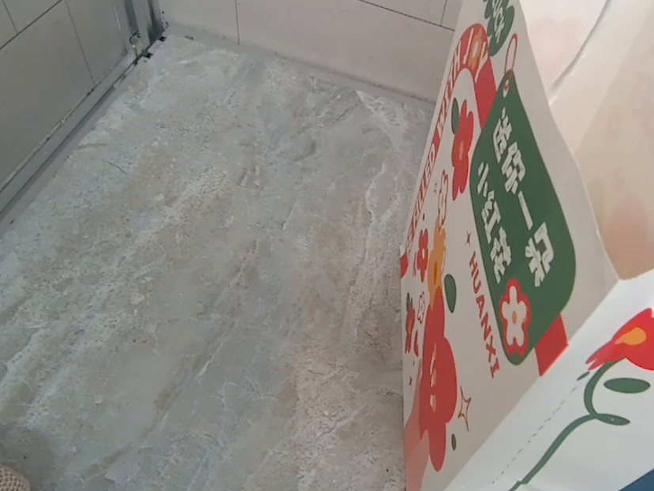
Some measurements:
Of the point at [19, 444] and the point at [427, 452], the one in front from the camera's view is the point at [427, 452].
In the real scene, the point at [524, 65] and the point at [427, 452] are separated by 20 cm, point to point.
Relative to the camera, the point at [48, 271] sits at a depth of 46 cm.
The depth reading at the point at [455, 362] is 25 cm.
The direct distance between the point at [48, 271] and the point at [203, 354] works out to 13 cm.
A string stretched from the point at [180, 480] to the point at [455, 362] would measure 20 cm.
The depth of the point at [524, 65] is 18 cm.
